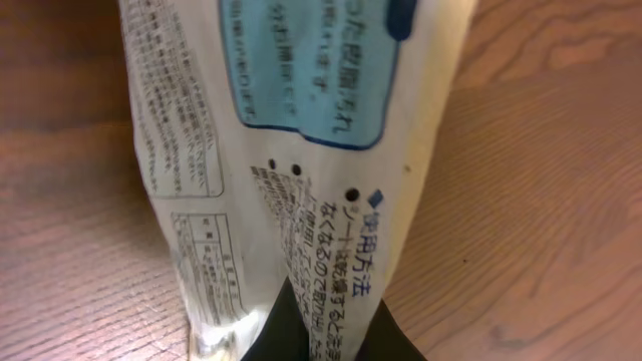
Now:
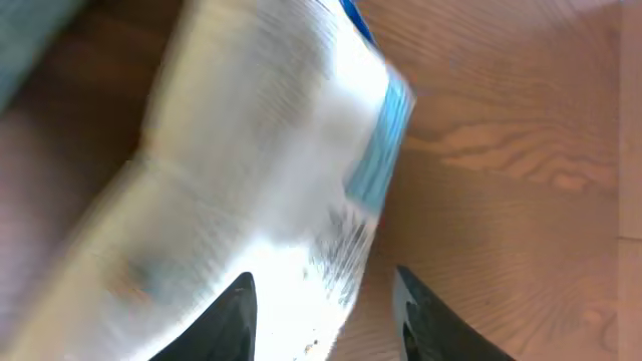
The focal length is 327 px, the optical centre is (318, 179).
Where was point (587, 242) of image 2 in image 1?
[622, 119]
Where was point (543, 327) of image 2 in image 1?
[565, 251]
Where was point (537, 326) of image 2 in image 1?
[555, 253]
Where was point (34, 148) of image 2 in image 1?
out of view
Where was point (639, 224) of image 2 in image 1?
out of view
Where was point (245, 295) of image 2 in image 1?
on the gripper
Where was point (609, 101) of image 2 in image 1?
out of view
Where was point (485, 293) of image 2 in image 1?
[460, 250]
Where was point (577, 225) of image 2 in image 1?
[601, 104]
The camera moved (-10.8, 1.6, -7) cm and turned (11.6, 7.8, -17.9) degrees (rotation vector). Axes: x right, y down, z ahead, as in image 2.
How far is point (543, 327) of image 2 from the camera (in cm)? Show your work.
In image 1: (565, 251)
Lens distortion: small
Without the rotation = (565, 251) rotated by (-11.6, -7.8, 17.9) degrees = (476, 382)
Parallax in x = 476 - 543 = -67 px
Pixels from centre = 476 - 318 = 158 px
Depth = (focal length * move right - pixels from centre * move ahead) / parallax = (327 * (-10.8) - 158 * (-7)) / (-67) = (-3531.6 - (-1106)) / (-67) = -2425.6 / (-67) = 36.2 cm
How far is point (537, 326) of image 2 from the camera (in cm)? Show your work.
In image 1: (555, 253)
Lens distortion: small
Without the rotation = (555, 253) rotated by (-11.6, -7.8, 17.9) degrees = (467, 382)
Parallax in x = 467 - 537 = -70 px
Pixels from centre = 467 - 318 = 149 px
Depth = (focal length * move right - pixels from centre * move ahead) / parallax = (327 * (-10.8) - 149 * (-7)) / (-70) = (-3531.6 - (-1043)) / (-70) = -2488.6 / (-70) = 35.6 cm
